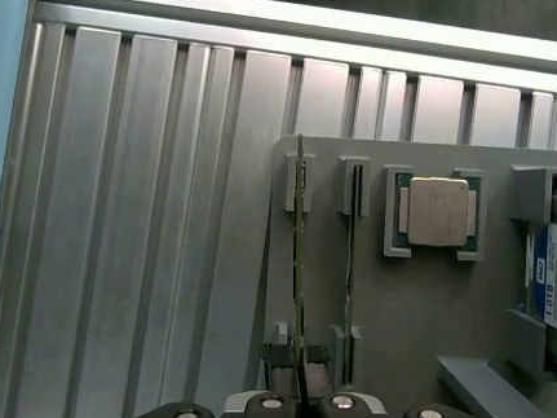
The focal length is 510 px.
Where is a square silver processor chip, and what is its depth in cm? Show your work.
Location: (437, 199)
Endpoints: (438, 246), (440, 179)
Size in the image = √((440 − 438)² + (246 − 179)²) = 67 px
Physical size ≈ 4.2 cm
Distance from the camera = focal length × physical size ÷ size in the image = 510 × 4.2 ÷ 67 = 32.0 cm
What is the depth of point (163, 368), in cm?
34.3
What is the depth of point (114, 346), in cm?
34.4
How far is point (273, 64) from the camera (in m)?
0.351
